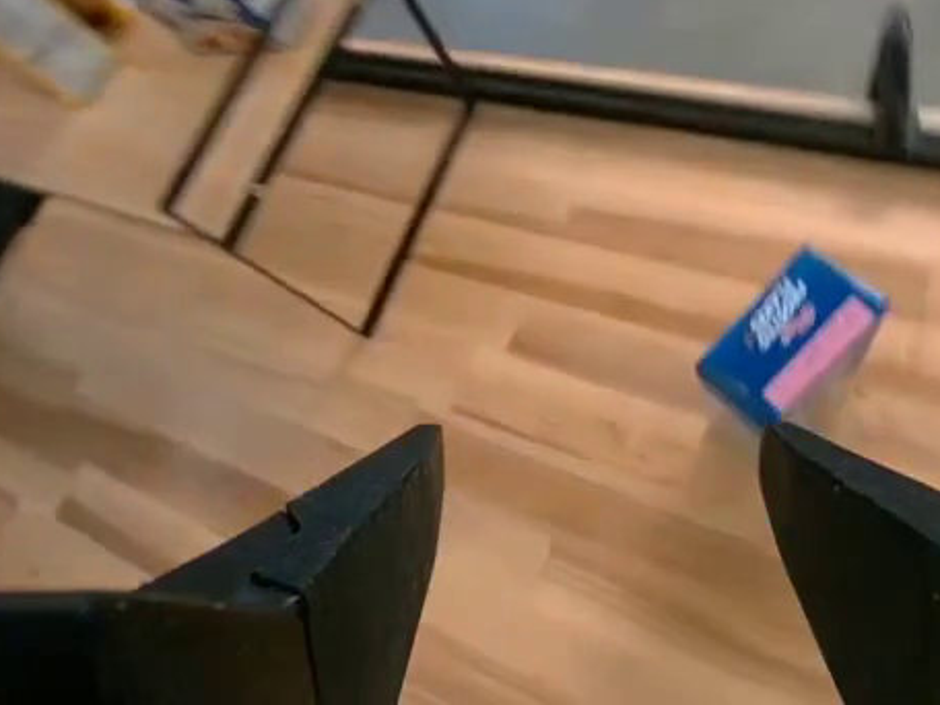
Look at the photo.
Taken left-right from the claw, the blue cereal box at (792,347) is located 0.09 m right.
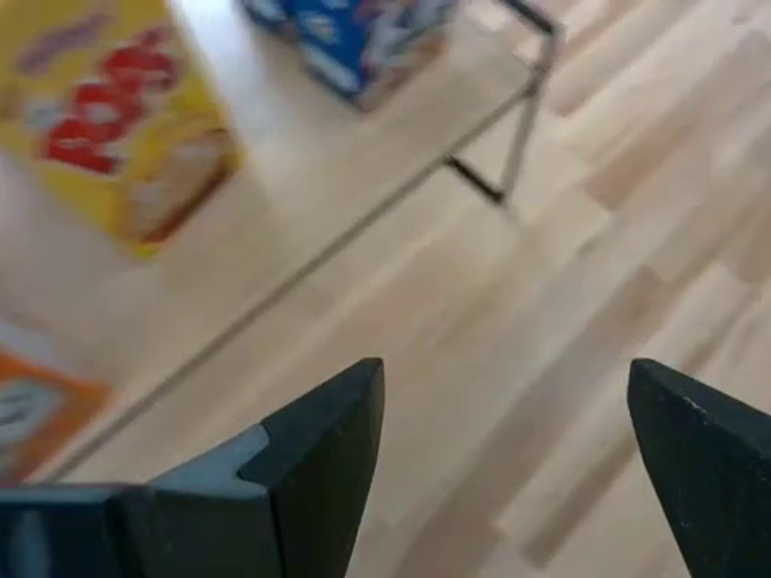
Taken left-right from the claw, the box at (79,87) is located 0.14 m left.
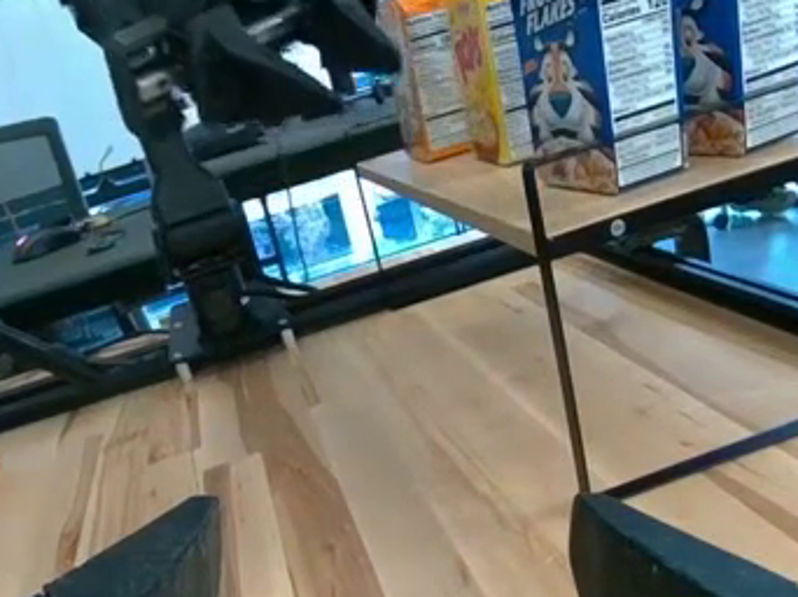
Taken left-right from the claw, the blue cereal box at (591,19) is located 0.10 m right.
